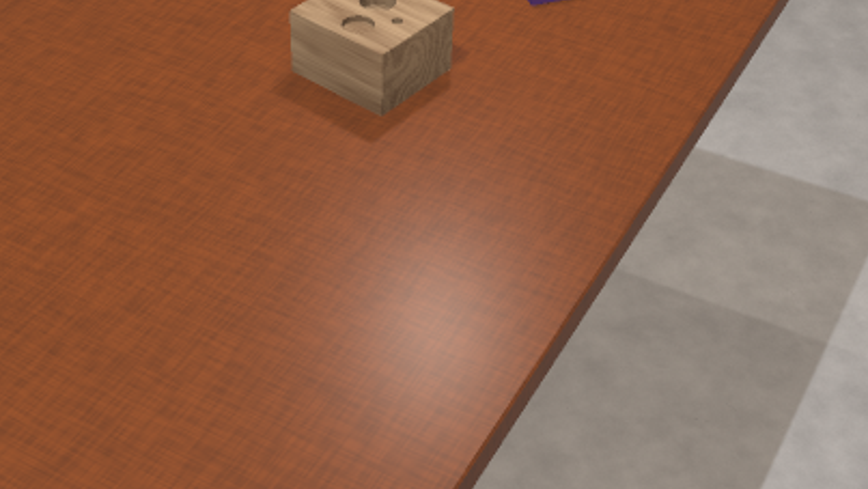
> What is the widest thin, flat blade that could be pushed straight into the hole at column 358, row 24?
approximately 2.7cm
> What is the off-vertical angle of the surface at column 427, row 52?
approximately 0°
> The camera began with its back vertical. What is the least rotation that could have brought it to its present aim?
approximately 41°
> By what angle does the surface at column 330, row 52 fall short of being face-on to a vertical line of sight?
approximately 90°
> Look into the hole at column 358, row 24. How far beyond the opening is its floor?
approximately 0.5cm
